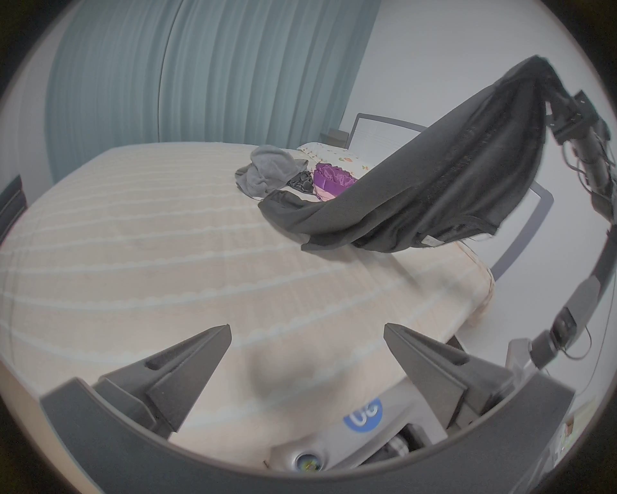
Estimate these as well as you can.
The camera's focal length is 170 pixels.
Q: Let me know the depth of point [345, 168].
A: about 81.8 cm
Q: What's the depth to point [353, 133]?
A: about 126.1 cm
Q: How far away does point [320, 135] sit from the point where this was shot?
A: about 155.0 cm
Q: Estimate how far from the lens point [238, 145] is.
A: about 100.3 cm
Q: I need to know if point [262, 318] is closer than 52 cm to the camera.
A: yes
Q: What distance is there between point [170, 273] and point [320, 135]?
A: about 184.1 cm
